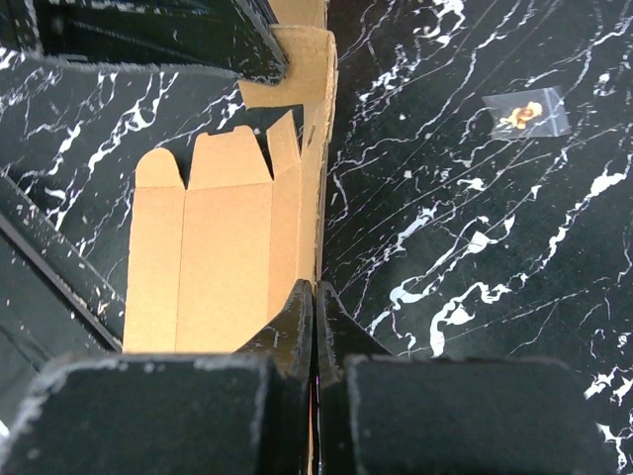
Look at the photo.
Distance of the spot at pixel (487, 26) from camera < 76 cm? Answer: Yes.
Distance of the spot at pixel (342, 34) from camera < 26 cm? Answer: No.
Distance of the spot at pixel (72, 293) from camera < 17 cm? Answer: No.
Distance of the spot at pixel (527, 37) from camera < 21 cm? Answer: No.
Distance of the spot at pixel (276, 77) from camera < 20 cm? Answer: Yes.
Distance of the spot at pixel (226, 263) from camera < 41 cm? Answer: Yes.
